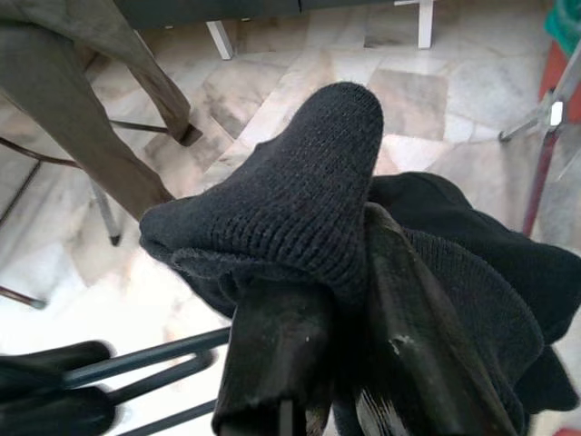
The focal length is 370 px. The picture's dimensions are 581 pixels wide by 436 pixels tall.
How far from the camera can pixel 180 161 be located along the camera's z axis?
1.249m

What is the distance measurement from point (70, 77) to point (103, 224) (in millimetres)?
553

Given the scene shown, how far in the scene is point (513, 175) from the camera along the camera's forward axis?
924 mm

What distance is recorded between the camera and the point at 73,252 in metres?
1.170

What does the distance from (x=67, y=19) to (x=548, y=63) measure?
1.117 meters

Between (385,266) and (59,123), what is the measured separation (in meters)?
0.882

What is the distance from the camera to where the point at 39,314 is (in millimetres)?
1084

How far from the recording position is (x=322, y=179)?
63 mm

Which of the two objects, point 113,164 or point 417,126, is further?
point 417,126

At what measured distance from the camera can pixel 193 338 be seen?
15.4 centimetres

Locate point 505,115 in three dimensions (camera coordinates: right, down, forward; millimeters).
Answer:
(589, -269, 1012)

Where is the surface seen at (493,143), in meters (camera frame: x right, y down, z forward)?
(0.539, -0.185, 0.979)

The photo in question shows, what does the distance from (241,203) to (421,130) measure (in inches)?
43.11

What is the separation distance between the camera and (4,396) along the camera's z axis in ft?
0.454

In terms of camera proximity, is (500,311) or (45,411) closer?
(500,311)

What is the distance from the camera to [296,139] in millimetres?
71

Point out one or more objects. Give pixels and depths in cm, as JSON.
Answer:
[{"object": "bunched black knit garment", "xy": [309, 192], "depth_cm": 6.1}]

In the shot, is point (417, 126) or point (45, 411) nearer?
point (45, 411)
